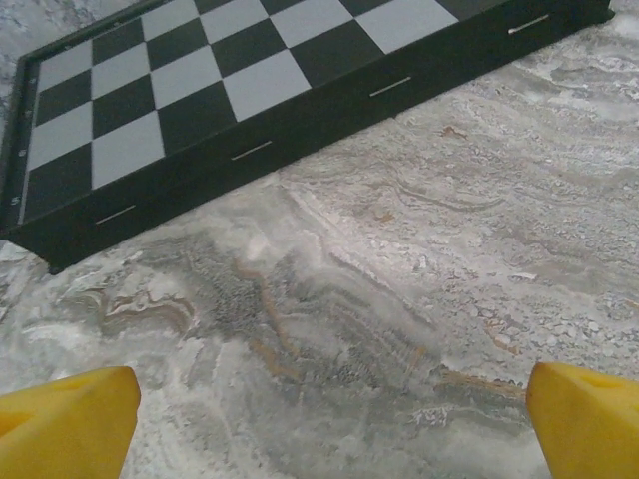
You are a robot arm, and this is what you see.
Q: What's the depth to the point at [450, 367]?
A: It's roughly 5.9 in from the lens.
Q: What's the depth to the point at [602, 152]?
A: It's roughly 7.1 in from the lens.
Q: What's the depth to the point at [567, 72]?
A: It's roughly 8.2 in from the lens.
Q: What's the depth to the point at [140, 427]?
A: It's roughly 6.6 in from the lens.
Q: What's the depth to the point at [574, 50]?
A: It's roughly 8.5 in from the lens.
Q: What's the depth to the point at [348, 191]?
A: It's roughly 8.0 in from the lens.
